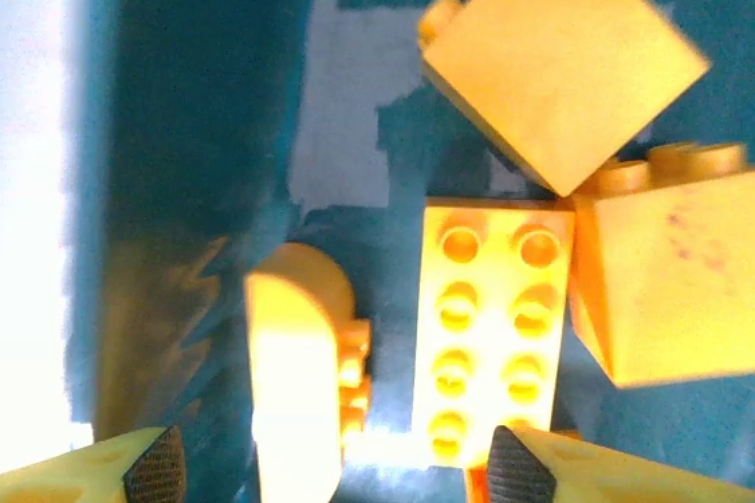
Is the gripper lined up with the yellow lego at <494, 256> to within 30 mm? (Y/N) Answer: N
Approach-axis distance from fingertips to the yellow lego at <494, 256>, please. Answer: 35 mm
